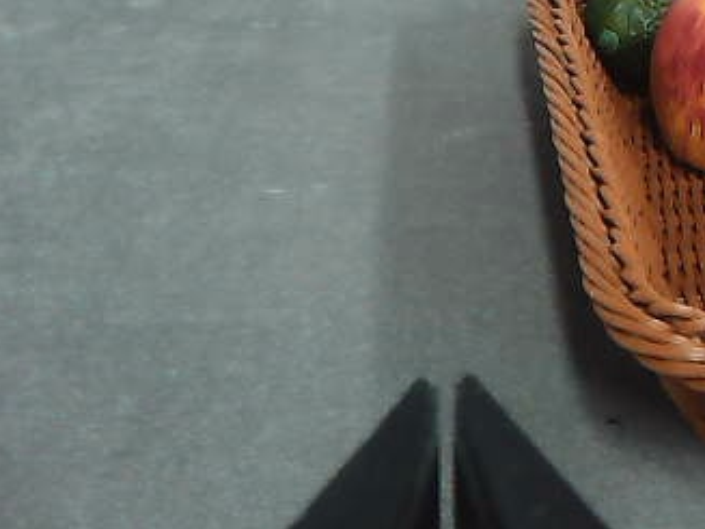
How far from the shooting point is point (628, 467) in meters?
0.259

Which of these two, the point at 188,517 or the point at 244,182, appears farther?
the point at 244,182

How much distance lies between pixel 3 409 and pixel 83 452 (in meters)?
0.032

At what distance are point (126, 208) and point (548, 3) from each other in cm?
17.4

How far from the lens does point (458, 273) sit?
32.7cm

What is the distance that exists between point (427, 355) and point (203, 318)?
0.073m

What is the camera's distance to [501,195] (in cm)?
36.0

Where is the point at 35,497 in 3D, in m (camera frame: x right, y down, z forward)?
(-0.080, 0.059, 0.268)

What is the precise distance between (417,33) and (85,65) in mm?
158

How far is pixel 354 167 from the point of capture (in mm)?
382

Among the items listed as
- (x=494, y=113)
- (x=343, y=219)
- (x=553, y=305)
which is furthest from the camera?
(x=494, y=113)

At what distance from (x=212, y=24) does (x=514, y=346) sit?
10.80 inches

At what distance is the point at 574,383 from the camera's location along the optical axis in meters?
0.283

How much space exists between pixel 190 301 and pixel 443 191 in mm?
102

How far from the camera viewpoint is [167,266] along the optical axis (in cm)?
34.1

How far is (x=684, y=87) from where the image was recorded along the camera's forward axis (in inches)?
12.66

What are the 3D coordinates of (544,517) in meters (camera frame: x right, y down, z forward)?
(0.017, 0.022, 0.088)

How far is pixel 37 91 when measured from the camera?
0.447 meters

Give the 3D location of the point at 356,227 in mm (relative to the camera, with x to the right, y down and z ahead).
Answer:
(2, -13, 351)

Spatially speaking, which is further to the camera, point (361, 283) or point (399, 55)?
point (399, 55)

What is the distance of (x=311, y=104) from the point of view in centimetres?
42.4

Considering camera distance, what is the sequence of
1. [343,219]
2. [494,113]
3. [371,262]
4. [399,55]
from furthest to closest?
[399,55] → [494,113] → [343,219] → [371,262]
